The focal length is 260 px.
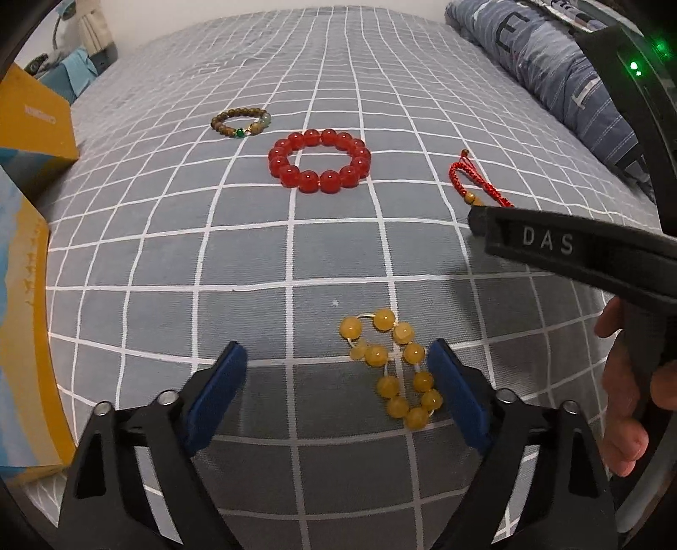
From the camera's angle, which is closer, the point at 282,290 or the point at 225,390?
the point at 225,390

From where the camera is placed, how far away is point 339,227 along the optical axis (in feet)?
0.461

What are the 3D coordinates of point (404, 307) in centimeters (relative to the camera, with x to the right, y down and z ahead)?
(3.3, 1.4, 12.1)

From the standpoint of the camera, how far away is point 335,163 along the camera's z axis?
0.561 ft

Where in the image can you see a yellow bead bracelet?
(394, 367)

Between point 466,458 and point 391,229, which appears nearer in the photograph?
point 466,458

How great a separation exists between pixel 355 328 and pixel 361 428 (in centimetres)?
4.4

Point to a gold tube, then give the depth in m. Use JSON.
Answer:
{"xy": [470, 199], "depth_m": 0.154}

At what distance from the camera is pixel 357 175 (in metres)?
0.157

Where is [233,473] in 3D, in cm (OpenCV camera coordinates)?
(-4.4, 8.4, 8.2)

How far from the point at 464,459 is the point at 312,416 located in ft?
0.244

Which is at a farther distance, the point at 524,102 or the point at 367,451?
the point at 524,102

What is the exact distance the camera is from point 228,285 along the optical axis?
12.2 cm

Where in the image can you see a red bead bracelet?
[320,161]

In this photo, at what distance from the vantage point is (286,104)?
22.4 cm

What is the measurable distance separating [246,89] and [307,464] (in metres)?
0.379

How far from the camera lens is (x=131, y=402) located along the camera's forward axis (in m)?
0.090

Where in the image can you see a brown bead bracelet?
(241, 123)

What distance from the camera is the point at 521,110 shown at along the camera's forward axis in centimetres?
30.0

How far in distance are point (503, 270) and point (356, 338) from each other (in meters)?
0.100

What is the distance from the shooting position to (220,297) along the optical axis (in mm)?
119
